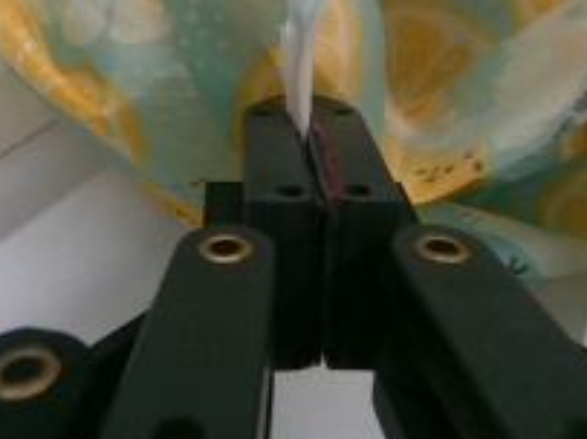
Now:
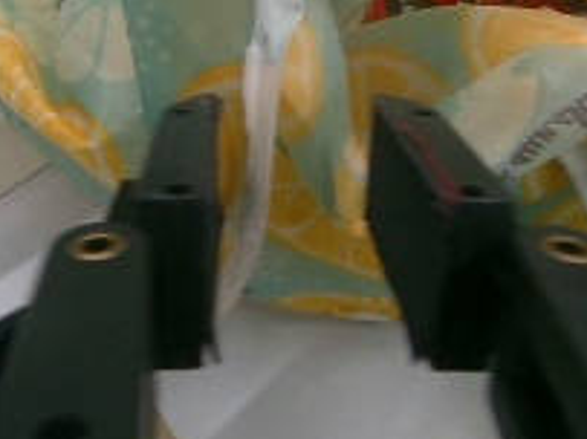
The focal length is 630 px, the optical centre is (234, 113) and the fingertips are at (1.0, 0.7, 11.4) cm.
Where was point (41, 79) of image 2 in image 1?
[47, 41]
